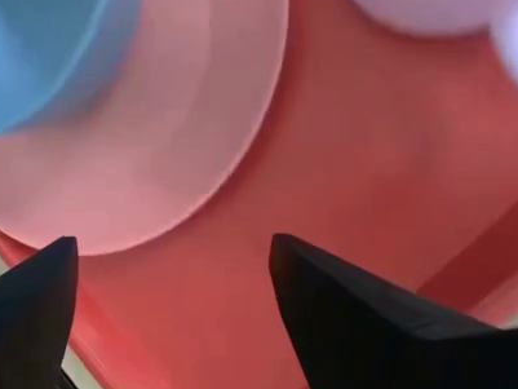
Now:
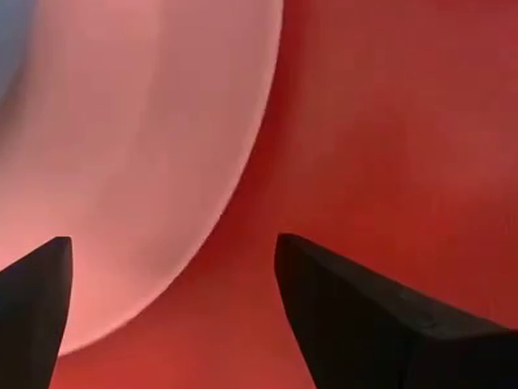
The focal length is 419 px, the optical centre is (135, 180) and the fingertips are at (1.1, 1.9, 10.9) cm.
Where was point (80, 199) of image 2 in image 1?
[135, 162]
